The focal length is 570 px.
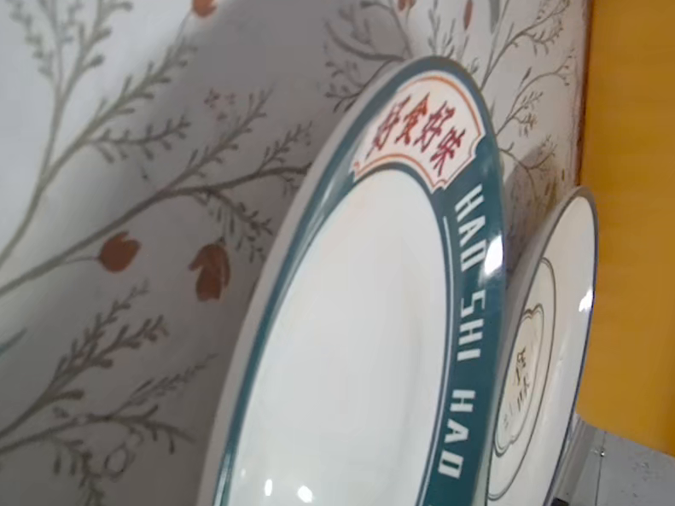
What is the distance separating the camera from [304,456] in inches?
5.63

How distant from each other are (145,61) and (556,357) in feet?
1.10

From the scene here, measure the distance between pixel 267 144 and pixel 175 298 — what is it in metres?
0.04

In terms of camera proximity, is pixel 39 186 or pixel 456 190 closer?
pixel 39 186

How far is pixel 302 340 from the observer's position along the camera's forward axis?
133 mm

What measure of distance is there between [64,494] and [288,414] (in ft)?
0.19

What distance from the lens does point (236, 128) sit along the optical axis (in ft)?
0.36

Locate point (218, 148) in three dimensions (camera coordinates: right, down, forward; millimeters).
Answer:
(-23, -19, 107)

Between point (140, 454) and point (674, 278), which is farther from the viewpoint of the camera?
point (674, 278)

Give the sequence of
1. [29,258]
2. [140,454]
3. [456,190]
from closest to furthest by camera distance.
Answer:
[29,258], [140,454], [456,190]

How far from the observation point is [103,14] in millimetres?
81

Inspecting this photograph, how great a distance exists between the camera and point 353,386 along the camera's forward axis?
161 millimetres

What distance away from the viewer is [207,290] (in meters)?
0.11

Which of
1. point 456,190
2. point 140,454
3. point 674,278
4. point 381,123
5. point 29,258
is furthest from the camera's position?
point 674,278

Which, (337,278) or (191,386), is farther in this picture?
(337,278)

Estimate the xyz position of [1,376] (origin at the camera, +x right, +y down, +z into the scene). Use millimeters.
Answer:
(-48, 17, 74)

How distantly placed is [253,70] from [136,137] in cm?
3.3

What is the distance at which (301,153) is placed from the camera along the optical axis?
0.13 meters

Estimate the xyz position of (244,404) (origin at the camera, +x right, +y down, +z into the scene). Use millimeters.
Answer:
(-14, 21, 82)

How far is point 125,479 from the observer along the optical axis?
9.8 cm

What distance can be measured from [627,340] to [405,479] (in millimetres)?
260

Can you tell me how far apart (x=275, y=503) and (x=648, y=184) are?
0.30 metres

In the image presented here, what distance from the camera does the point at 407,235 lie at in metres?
0.17
